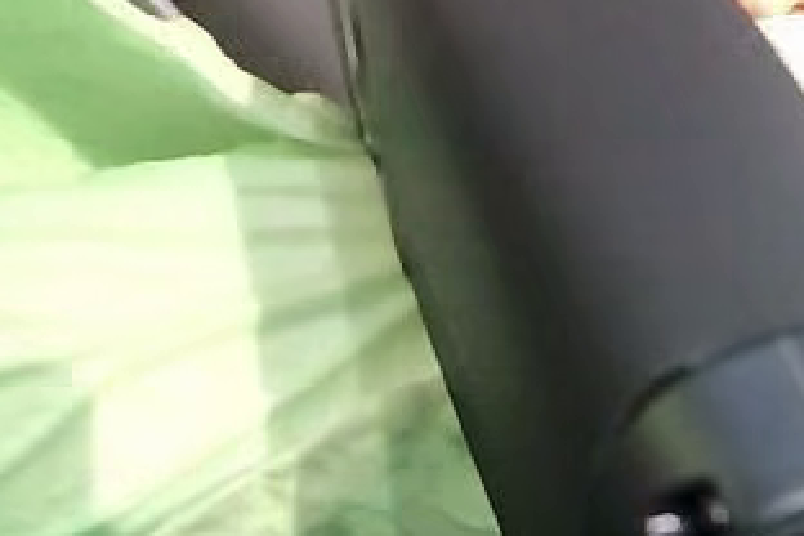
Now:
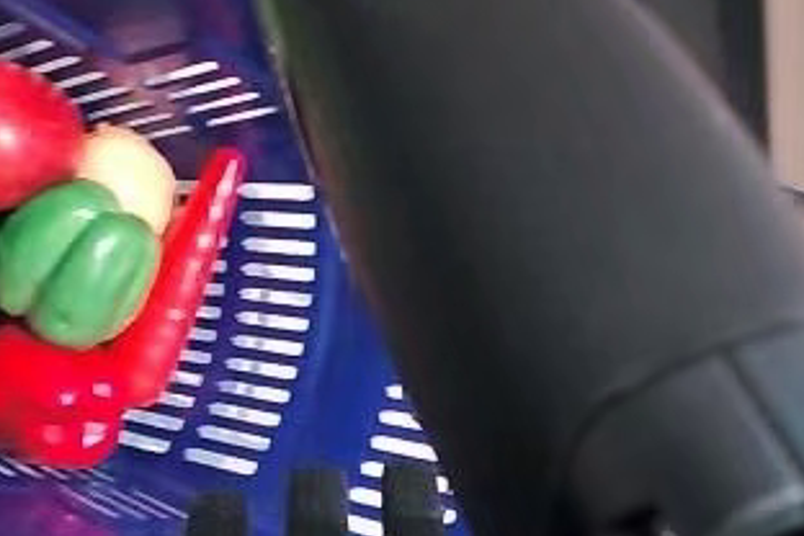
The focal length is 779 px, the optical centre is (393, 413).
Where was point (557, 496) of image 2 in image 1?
on the gripper
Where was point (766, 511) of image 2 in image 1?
on the gripper
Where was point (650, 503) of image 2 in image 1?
on the gripper
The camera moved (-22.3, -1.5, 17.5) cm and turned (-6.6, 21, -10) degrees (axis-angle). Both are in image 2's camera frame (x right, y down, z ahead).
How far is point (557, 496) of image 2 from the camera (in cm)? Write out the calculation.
Same point in image 1: it moves with the camera, so can't triangulate
Estimated depth: about 5.1 cm
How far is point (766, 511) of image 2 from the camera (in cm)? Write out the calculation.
Same point in image 1: it moves with the camera, so can't triangulate
Estimated depth: about 4.6 cm
